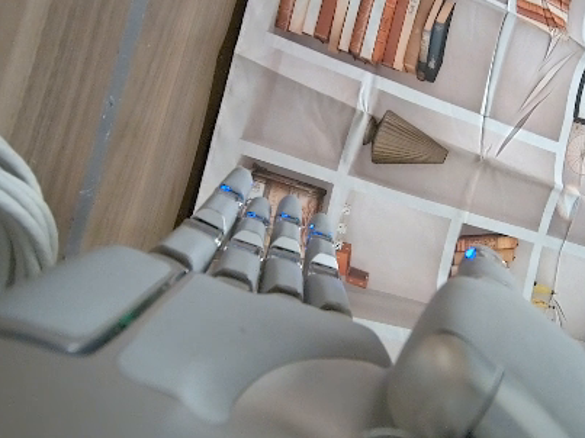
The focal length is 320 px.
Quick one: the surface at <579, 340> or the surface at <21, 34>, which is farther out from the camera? The surface at <579, 340> is deeper.
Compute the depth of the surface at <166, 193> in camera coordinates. It's roughly 41.5 centimetres from the lens.
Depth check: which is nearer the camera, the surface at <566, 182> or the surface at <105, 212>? Looks like the surface at <105, 212>.
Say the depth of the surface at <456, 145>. The surface at <456, 145> sits about 47.0 centimetres away.
